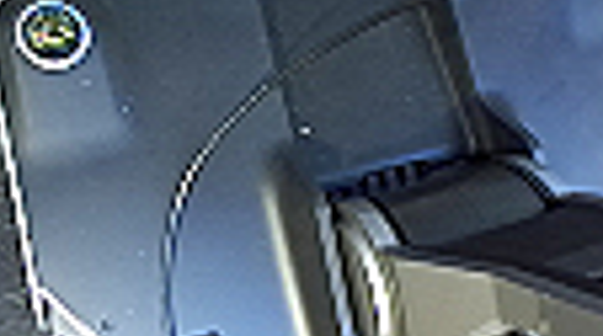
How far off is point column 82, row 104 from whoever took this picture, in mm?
375 mm
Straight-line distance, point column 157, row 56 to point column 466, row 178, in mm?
272 mm
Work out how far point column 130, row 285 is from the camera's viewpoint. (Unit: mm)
378 mm
